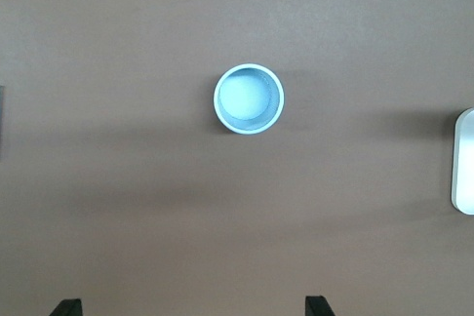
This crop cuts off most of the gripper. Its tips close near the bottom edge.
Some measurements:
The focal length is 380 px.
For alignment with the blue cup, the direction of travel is right.
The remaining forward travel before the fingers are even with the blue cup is 16.8 in.
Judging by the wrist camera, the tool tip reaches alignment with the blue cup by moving up.
